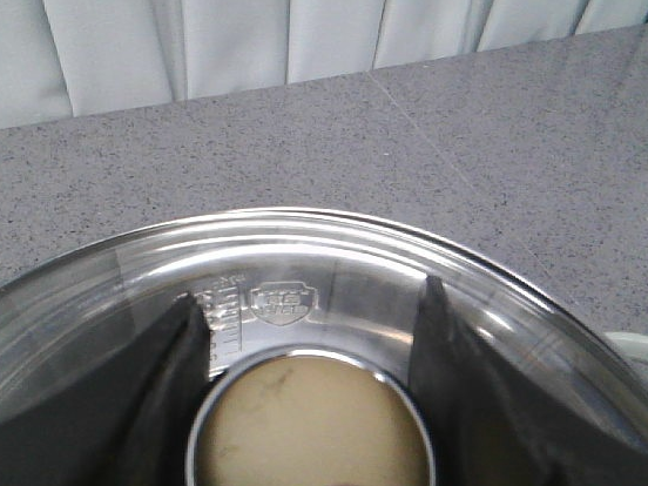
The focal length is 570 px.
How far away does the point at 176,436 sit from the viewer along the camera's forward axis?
0.10m

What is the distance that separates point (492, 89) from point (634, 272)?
0.24 m

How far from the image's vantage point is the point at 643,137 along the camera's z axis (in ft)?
1.69

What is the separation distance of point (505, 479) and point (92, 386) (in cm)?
6.1

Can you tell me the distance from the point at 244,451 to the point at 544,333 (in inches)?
4.80

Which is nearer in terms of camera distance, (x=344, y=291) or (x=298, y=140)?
(x=344, y=291)

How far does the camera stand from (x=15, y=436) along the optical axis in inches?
2.85

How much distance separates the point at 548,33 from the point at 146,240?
0.59 meters

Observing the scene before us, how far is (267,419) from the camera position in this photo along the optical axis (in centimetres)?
10.4

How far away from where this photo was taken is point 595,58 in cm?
61.7

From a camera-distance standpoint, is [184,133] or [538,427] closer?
[538,427]

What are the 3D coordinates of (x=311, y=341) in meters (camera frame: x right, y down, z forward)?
(-0.004, 0.035, 0.211)

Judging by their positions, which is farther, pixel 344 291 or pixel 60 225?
pixel 60 225

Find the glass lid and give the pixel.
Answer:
[299, 263]

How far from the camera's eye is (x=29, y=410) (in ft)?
0.26

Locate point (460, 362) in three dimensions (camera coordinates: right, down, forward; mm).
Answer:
(25, 22, 106)

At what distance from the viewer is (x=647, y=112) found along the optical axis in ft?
1.80

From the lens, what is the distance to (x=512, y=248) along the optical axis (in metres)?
0.41
